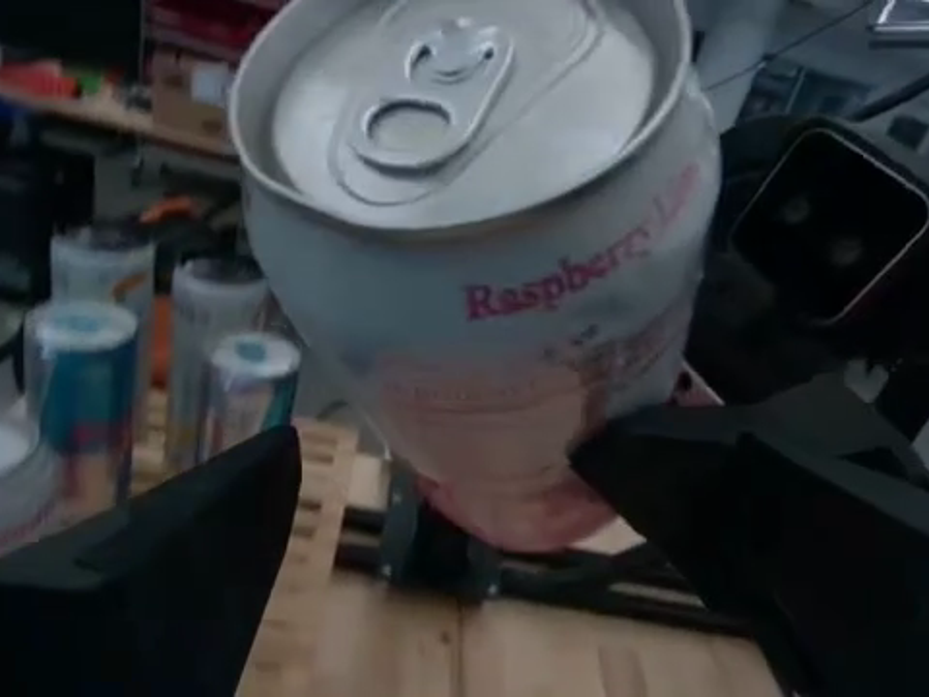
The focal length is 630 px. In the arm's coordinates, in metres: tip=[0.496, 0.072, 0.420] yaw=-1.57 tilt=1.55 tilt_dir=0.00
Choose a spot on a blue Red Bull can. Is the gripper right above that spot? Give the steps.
Blue Red Bull can: at (78, 330)
Spot straight below the gripper: (534, 464)
Gap right in the image: about -0.207 m
Gap up in the image: about 0.220 m
Image right, in the arm's axes = (cos(yaw), sin(yaw)) = (cos(-1.57), sin(-1.57)) = (0.001, -1.000)
Image up, in the arm's axes = (-sin(yaw), cos(yaw)) = (1.000, 0.001)
Move = gap right * image right + gap up * image up = -0.207 * (0.001, -1.000) + 0.220 * (1.000, 0.001) = (0.220, 0.207) m
Target = tip + move = (0.496, 0.072) + (0.220, 0.207) = (0.716, 0.279) m
Length of the move = sqrt(0.220^2 + 0.207^2) = 0.302 m
Lined up (within 0.02 m)? 0.302 >= 0.02, so no
